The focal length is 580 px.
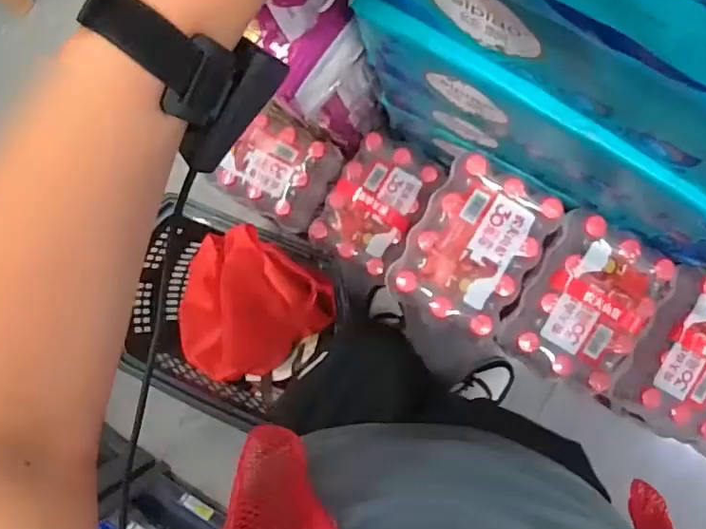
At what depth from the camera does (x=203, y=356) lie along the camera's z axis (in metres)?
1.212

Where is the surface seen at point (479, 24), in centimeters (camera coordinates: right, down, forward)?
(9.5, -19.1, 42.8)

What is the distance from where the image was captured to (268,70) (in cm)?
28.9

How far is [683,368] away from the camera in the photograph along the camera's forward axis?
0.721 meters

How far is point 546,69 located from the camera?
0.440m

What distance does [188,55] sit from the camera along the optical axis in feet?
0.731

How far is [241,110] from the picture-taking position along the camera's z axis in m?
0.285

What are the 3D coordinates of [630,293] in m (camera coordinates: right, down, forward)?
(0.387, 0.044, 0.752)

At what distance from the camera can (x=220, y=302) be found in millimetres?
1076

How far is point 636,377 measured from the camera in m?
0.831

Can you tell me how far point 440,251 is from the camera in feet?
2.555
